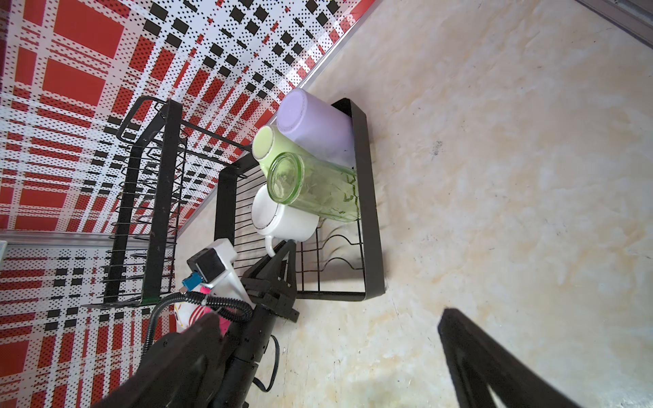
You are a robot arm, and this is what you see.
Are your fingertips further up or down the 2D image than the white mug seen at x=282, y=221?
Down
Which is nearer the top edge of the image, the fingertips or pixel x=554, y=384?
The fingertips
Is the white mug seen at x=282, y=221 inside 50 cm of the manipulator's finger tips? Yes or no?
Yes
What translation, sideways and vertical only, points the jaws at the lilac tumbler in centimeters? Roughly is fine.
Left by 3 cm, up by 4 cm
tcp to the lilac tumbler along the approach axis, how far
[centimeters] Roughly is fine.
25 cm
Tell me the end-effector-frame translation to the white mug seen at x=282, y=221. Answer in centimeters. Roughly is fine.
Left by 7 cm, down by 10 cm, forward by 24 cm
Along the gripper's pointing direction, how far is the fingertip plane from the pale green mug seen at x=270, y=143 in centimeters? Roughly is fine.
31 cm
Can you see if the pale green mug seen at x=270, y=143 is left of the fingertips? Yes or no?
Yes
